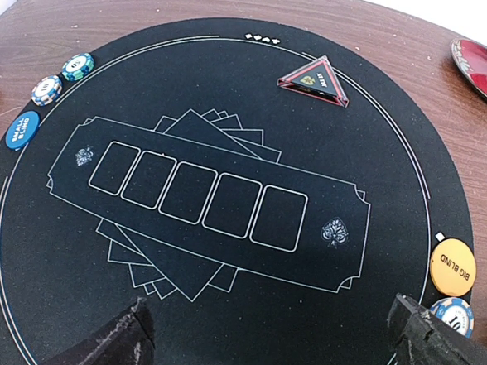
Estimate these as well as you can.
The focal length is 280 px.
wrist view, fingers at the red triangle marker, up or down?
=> up
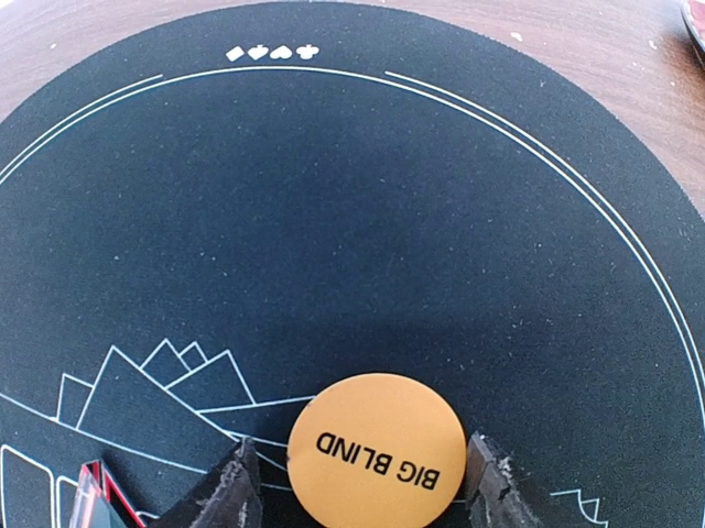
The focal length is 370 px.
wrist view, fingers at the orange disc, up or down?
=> up
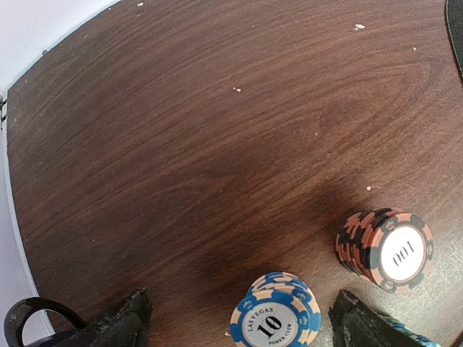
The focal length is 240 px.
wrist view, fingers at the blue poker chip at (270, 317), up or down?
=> down
